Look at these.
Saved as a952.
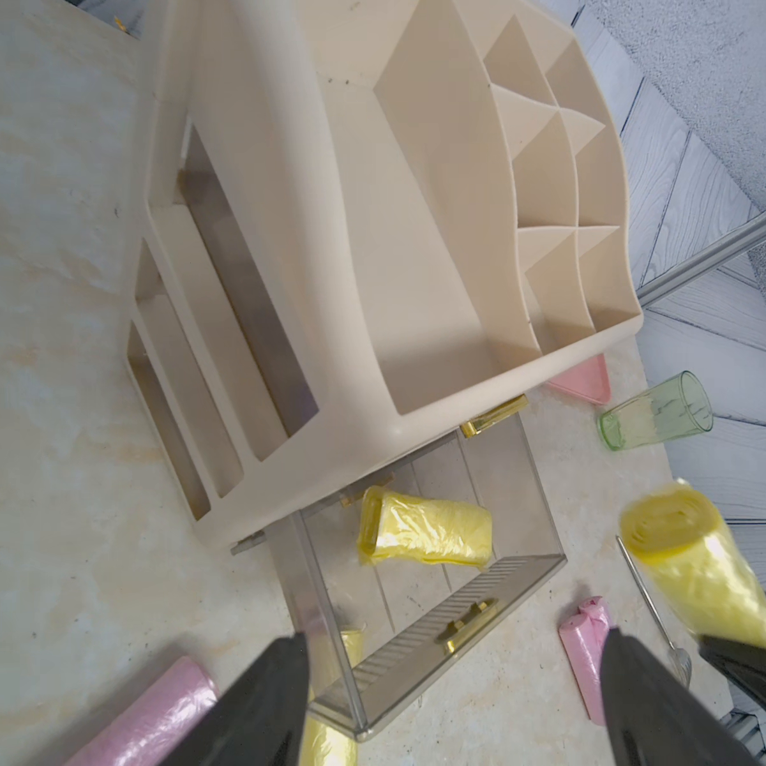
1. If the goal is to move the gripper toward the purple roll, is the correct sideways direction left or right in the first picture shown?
Left
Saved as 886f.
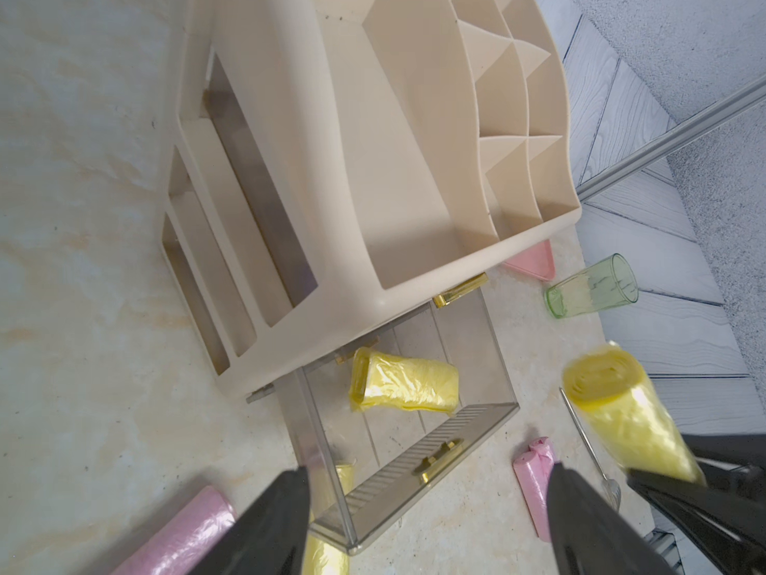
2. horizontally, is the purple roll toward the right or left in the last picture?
Left
